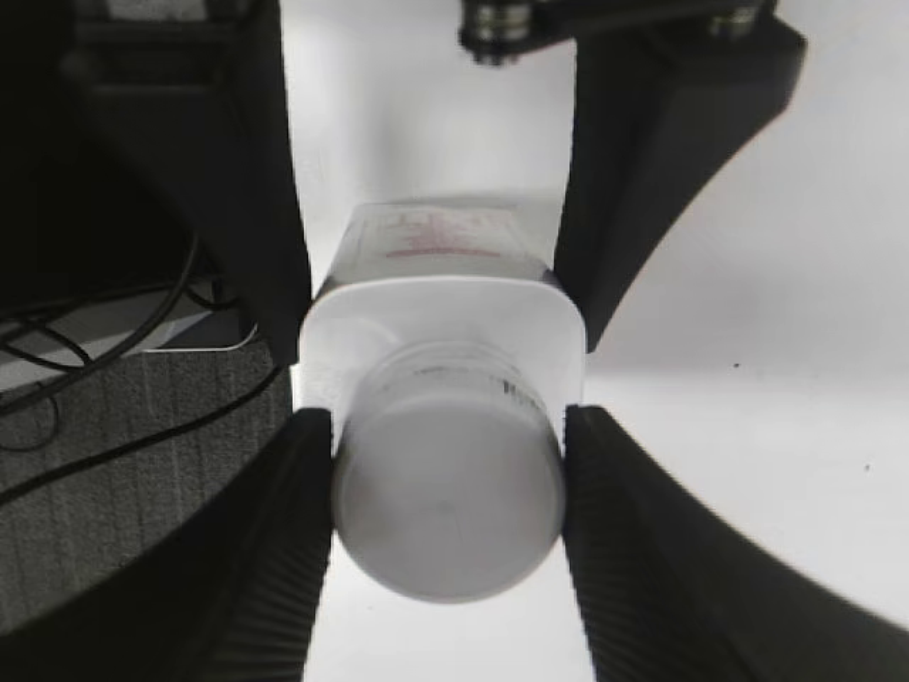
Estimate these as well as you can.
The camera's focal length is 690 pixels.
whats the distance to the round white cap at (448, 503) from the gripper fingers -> roughly 0.4 inches
